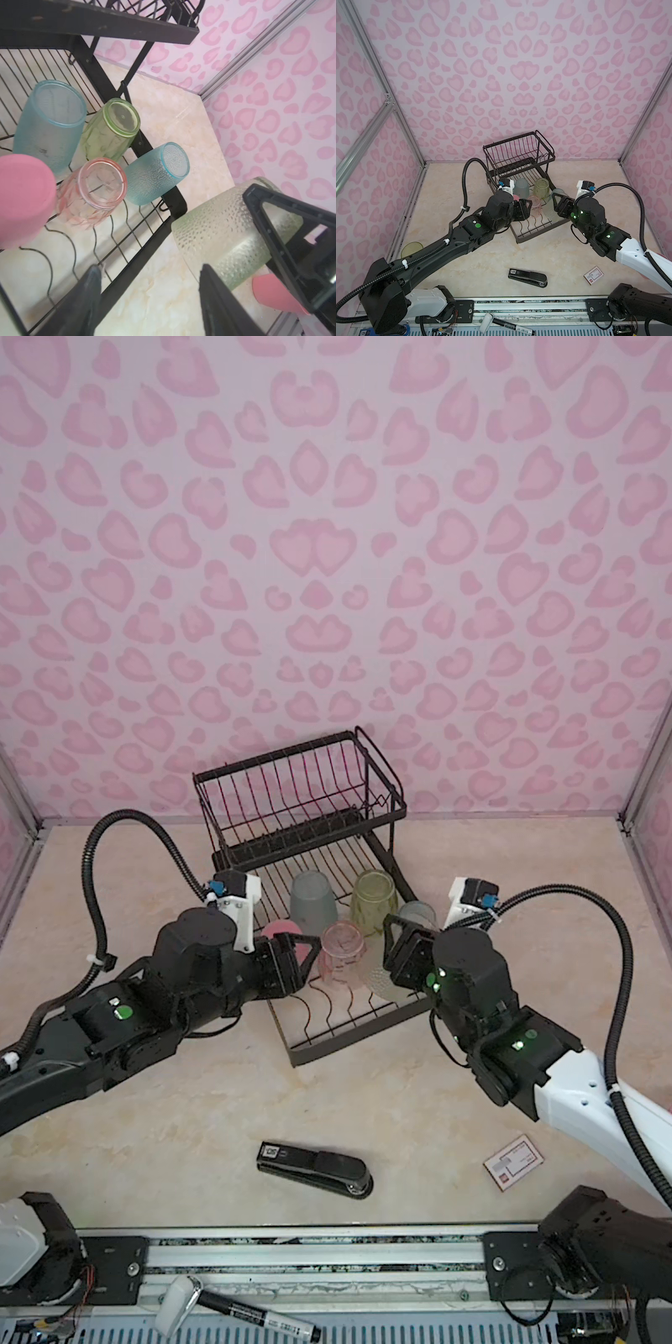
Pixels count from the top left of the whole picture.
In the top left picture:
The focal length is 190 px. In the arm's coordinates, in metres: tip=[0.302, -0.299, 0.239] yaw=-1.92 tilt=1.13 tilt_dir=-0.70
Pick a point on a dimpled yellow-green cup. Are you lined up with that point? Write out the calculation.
Dimpled yellow-green cup: pixel (221, 233)
Going straight down, the gripper lands at: (55, 283)
Gap right in the picture ≈ 0.082 m
Gap up in the picture ≈ 0.031 m
Picture right, in the arm's axes = (cos(yaw), sin(yaw)) = (cos(-1.92), sin(-1.92)) = (-0.342, -0.940)
Picture up, in the arm's axes = (-sin(yaw), cos(yaw)) = (0.940, -0.342)
Move = gap right · picture right + gap up · picture up = 0.082 · (-0.342, -0.940) + 0.031 · (0.940, -0.342) = (0.001, -0.088) m
New position = tip + move = (0.302, -0.299) + (0.001, -0.088) = (0.303, -0.387) m
Distance to move = √(0.001² + (-0.088)²) = 0.088 m
Lined up (within 0.02 m)? 0.088 ≥ 0.02, so no
